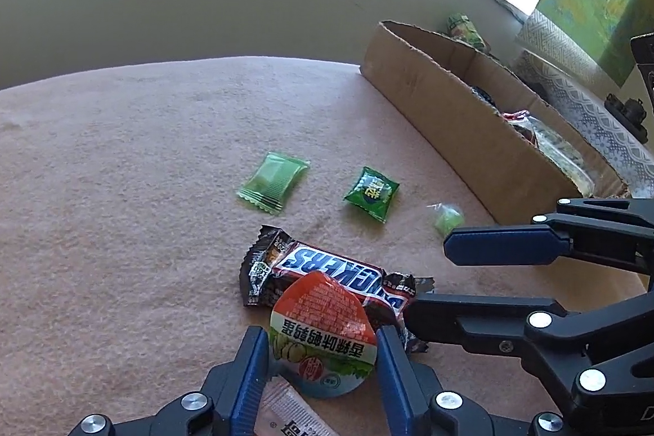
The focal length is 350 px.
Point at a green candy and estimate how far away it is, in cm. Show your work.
Location: (373, 191)
Endpoints: (356, 183), (390, 203)
Span in the image = √((390 − 356)² + (203 − 183)²) = 39 px
Physical span ≈ 2.2 cm
Distance from the camera = focal length × physical span ÷ span in the image = 350 × 2.2 ÷ 39 = 19.7 cm
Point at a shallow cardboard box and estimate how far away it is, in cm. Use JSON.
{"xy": [423, 71], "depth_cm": 24.1}
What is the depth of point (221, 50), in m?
0.61
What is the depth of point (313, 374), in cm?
11.7
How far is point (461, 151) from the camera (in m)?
0.24
